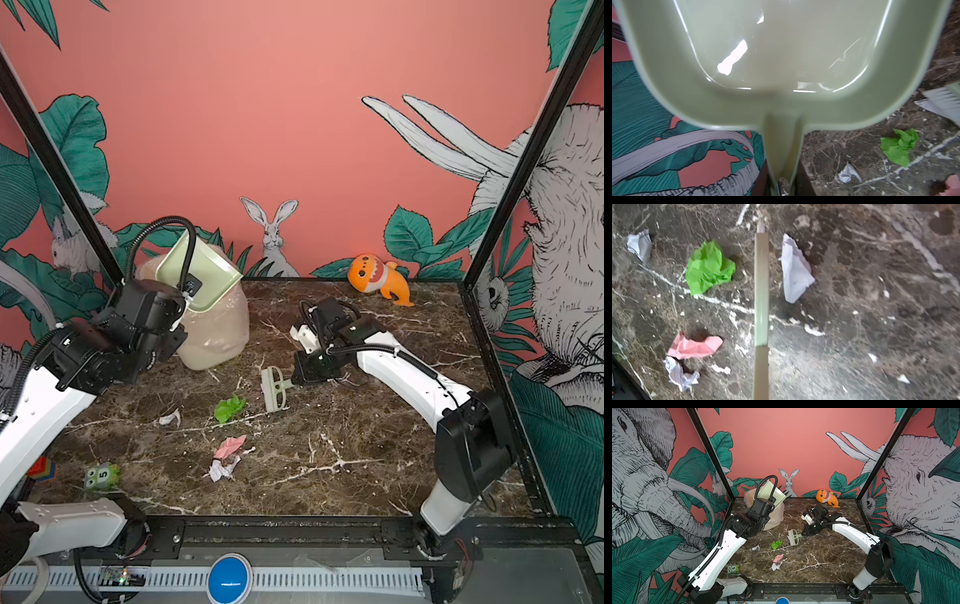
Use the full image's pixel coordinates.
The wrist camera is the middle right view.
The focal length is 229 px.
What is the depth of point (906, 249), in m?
0.187
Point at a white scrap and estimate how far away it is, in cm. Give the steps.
Location: (794, 273)
Edge pixels: (782, 269), (810, 266)
Apparent span = sqrt((810 - 782)^2 + (269 - 266)^2) = 28 px
Actual span: about 2.9 cm
Depth = focal length * actual span / apparent span = 229 * 2.9 / 28 = 23.7 cm
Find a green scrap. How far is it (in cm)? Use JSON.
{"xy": [710, 268], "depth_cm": 26.0}
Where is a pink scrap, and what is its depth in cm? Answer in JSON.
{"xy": [696, 347], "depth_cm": 29.9}
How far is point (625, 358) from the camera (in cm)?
41.4
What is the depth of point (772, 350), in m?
0.260
